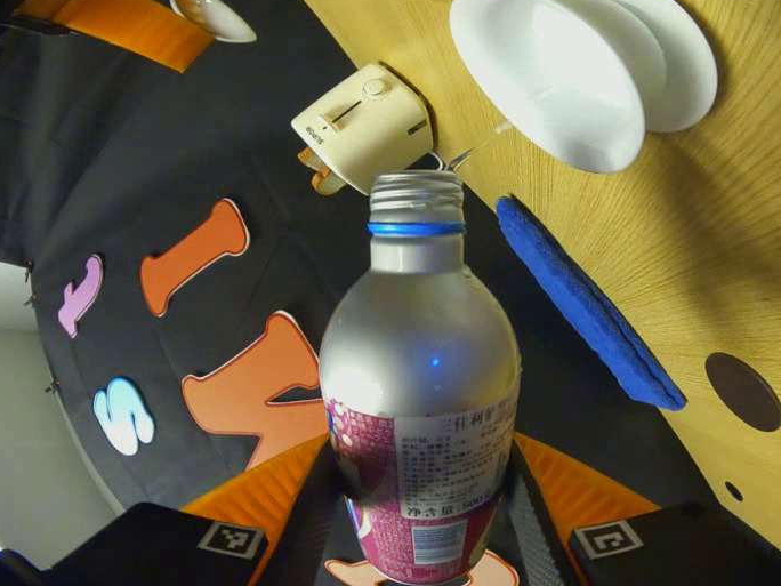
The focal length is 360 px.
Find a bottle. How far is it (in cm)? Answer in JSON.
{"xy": [418, 348], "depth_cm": 8.7}
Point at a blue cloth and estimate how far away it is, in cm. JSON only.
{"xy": [576, 294], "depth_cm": 38.9}
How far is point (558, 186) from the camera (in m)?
0.298
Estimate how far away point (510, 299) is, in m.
0.533
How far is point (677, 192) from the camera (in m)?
0.155
